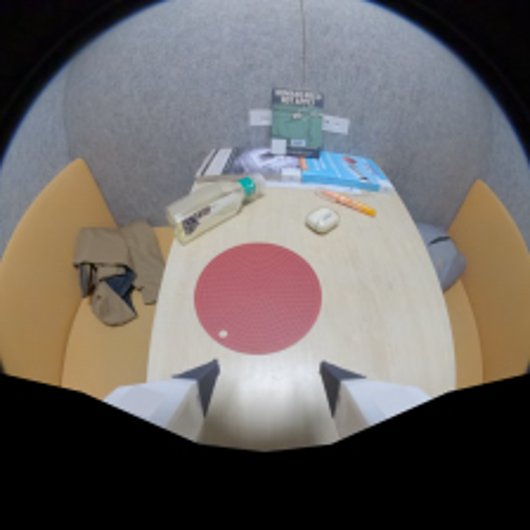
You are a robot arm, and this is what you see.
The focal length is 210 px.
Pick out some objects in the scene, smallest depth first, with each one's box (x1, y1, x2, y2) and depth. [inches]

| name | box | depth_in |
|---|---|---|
| red round placemat | [194, 244, 322, 355] | 10.6 |
| clear plastic bottle | [166, 175, 265, 244] | 12.5 |
| orange pen | [317, 189, 376, 218] | 15.7 |
| green book | [272, 88, 324, 159] | 17.2 |
| blue book | [300, 151, 390, 192] | 19.0 |
| brown jacket | [73, 220, 163, 324] | 21.2 |

